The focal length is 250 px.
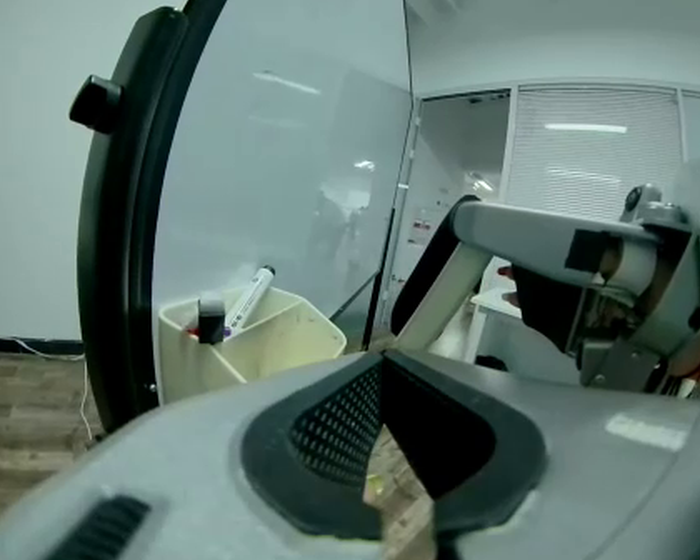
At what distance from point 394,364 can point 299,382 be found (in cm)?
3.9

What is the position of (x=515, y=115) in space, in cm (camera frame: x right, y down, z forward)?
(128.5, -123.7, 143.2)

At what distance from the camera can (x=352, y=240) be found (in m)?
0.597

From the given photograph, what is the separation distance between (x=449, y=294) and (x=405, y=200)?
248.5 centimetres

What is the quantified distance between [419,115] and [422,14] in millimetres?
1223

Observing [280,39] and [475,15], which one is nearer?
[280,39]

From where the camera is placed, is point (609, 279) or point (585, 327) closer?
point (609, 279)

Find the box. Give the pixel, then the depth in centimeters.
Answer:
(255, 329), 17.2 centimeters

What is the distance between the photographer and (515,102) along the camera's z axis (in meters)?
1.405

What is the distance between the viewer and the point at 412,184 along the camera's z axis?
2430mm

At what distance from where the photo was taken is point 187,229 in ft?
0.504

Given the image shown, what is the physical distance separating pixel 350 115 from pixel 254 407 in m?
0.428

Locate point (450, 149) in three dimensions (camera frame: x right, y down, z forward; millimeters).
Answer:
(1198, -1539, 2572)

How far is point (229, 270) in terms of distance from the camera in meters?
0.207

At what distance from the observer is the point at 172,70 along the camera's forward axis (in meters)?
0.091

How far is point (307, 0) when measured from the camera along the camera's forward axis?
15.5 cm

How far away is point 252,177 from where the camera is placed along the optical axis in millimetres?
199

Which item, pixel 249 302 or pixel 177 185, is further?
pixel 249 302
